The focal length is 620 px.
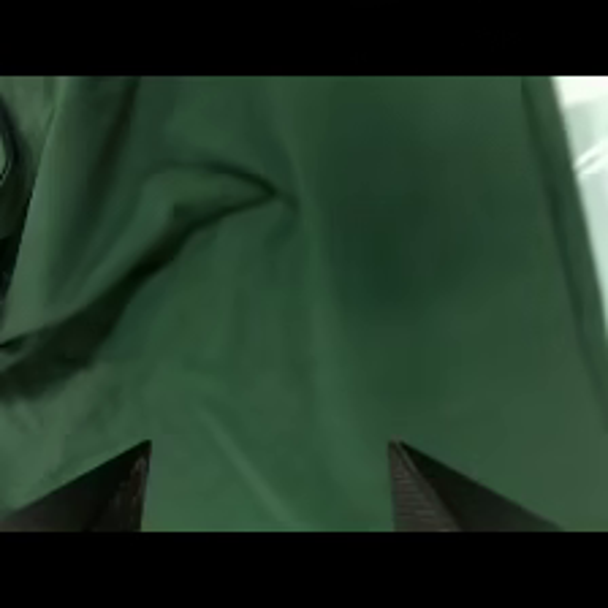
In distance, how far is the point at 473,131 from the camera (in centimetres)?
23.8

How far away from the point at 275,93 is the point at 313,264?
0.080 meters

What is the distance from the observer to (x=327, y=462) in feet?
1.061

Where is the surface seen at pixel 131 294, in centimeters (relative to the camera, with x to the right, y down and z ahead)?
(-8.1, -2.6, 38.0)

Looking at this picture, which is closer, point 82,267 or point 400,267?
point 400,267

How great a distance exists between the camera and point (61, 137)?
0.366 metres

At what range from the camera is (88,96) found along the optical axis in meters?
0.350

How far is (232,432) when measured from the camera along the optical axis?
359 mm

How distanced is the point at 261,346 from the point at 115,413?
147 millimetres

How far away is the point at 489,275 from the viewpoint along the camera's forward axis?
25.0 centimetres

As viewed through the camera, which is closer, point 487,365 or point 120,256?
point 487,365

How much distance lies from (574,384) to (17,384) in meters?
0.383

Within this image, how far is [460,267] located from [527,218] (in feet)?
0.105

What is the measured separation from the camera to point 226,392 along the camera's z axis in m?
0.353

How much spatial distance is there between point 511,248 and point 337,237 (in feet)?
0.251

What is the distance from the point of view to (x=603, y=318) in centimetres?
22.4

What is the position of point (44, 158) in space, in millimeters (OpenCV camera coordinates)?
(-134, -110, 382)

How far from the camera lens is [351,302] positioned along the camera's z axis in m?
0.290

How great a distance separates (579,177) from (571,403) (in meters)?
0.086

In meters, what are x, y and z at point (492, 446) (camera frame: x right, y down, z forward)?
(0.097, 0.046, 0.265)

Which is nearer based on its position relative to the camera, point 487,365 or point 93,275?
point 487,365
